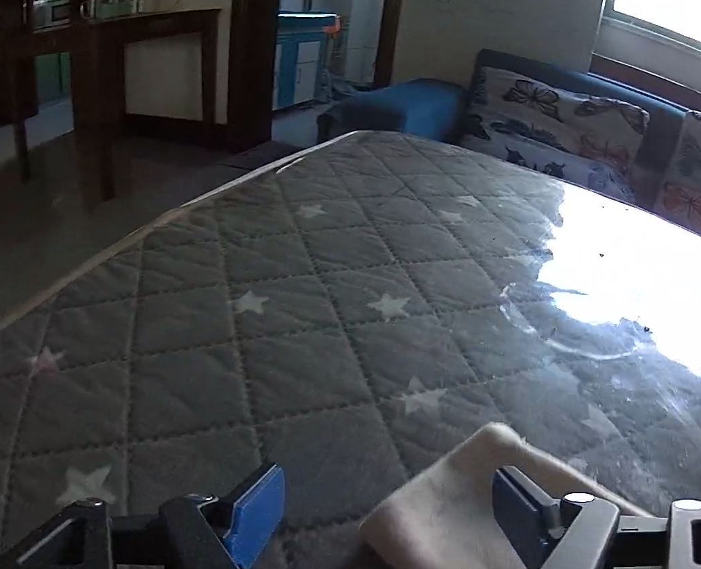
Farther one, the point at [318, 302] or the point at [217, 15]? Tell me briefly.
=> The point at [217, 15] is more distant.
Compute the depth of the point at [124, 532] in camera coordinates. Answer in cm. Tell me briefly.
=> About 8.3 cm.
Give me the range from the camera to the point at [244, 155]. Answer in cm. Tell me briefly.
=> Approximately 250.8 cm.
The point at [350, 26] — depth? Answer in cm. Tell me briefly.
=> 341.6 cm, roughly.
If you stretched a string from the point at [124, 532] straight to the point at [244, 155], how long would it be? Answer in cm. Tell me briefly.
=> About 257.9 cm, straight-line.
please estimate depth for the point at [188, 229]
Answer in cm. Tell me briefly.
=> The depth is 35.6 cm.
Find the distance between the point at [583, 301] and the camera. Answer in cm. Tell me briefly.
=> I'd say 31.4 cm.
